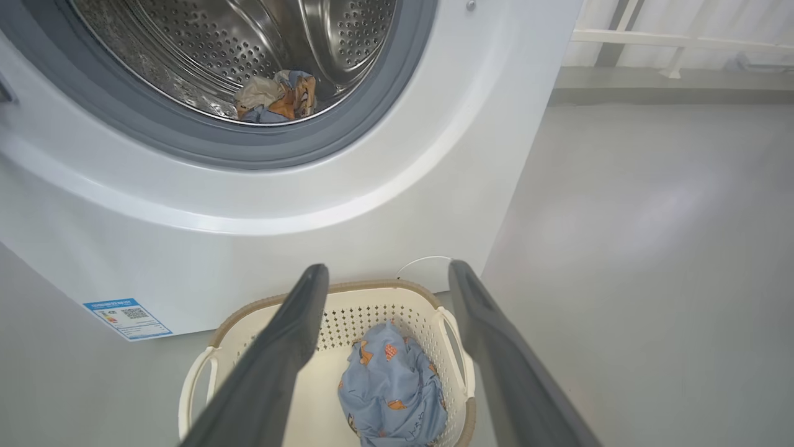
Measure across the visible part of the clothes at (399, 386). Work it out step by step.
Physical size ≈ 12.9 cm
Endpoints: (344, 414), (435, 369)
Size in pixels = √((435 − 344)² + (414 − 369)²) = 102 px
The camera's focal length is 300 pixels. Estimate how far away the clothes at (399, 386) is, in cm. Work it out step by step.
Depth = focal length × physical size ÷ size in pixels = 300 × 12.9 ÷ 102 = 37.9 cm
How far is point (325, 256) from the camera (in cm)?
39.8
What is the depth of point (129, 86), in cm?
27.3
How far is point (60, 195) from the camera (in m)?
0.26
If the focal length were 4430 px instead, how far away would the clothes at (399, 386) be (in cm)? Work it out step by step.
Depth = focal length × physical size ÷ size in pixels = 4430 × 12.9 ÷ 102 = 560.3 cm
